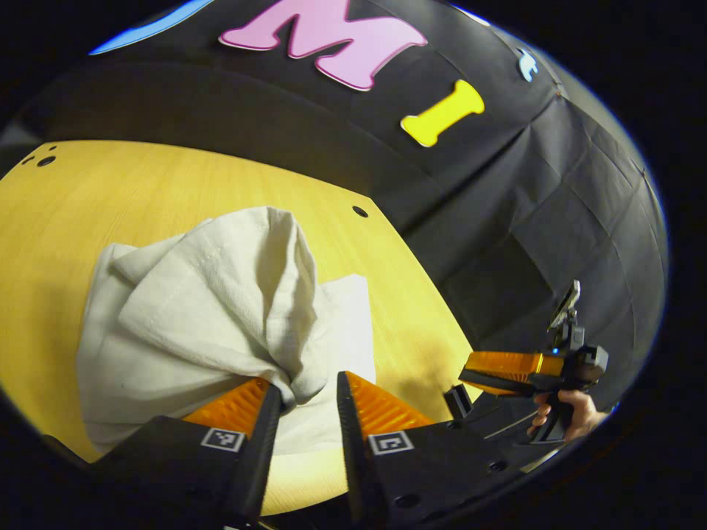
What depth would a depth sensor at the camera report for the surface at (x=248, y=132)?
Approx. 0.416 m.
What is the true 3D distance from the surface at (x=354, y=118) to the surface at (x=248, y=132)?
Approx. 0.246 m.
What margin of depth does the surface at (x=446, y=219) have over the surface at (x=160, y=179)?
Approx. 0.528 m.
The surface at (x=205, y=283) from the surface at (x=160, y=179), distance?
Approx. 0.360 m.
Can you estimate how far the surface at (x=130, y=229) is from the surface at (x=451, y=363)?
Approx. 0.655 m.
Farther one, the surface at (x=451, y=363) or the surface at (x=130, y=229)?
The surface at (x=451, y=363).
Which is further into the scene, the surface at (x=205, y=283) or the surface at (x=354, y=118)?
The surface at (x=354, y=118).
